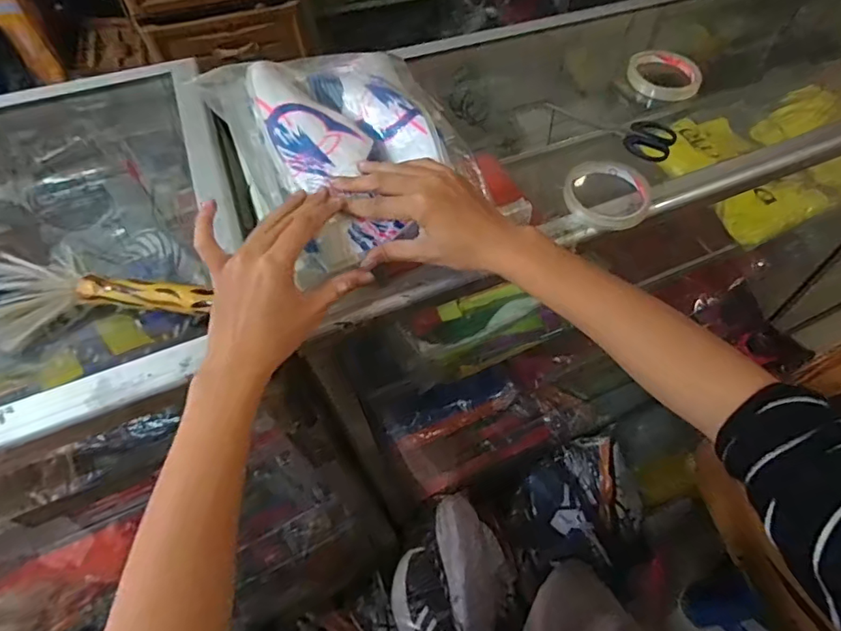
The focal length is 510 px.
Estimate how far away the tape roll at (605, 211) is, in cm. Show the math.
Edges: (563, 196), (651, 197)
Actual size ~ 9.1 cm
Apparent size = sqrt((651 - 563)**2 + (197 - 196)**2) = 88 px
Distance from the camera = focal length * actual size / apparent size = 510 * 9.1 / 88 = 52.7 cm
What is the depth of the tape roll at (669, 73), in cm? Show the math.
Edges: (625, 76), (702, 76)
Actual size ~ 10.1 cm
Apparent size = 702 - 625 = 77 px
Distance from the camera = focal length * actual size / apparent size = 510 * 10.1 / 77 = 66.9 cm
